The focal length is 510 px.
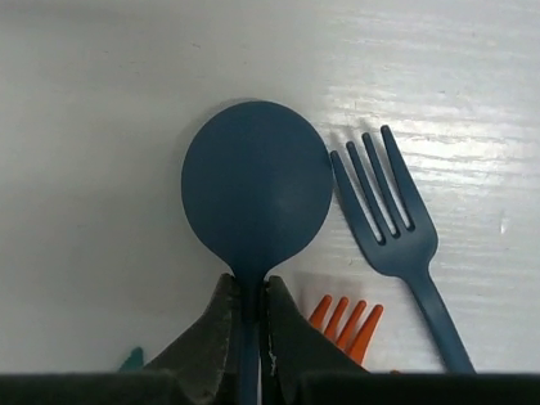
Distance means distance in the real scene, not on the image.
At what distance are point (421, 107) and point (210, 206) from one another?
0.068 metres

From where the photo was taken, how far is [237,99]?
0.481 ft

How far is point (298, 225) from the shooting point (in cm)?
13.2

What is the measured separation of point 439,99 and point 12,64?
0.406 feet

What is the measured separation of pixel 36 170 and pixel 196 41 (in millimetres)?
61

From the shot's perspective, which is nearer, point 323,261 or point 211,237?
point 211,237

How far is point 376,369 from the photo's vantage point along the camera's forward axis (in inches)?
6.42

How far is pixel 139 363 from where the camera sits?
159mm

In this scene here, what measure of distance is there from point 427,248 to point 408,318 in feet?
0.079

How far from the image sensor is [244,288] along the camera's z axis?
5.35 inches

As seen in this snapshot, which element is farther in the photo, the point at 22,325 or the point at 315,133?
the point at 22,325

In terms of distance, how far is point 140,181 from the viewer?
0.151 metres

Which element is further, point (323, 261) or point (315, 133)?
point (323, 261)

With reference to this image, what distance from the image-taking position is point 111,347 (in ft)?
0.527

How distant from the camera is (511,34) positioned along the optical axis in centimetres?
14.4

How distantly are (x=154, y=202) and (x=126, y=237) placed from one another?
14 millimetres

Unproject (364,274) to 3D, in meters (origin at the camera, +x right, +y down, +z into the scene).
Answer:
(0.029, 0.022, 0.157)

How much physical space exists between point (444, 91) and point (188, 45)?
7.5cm

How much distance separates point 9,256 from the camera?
15.4 centimetres

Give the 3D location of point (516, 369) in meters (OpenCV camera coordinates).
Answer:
(0.080, 0.054, 0.163)

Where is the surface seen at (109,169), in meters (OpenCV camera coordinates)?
(-0.048, -0.010, 0.150)
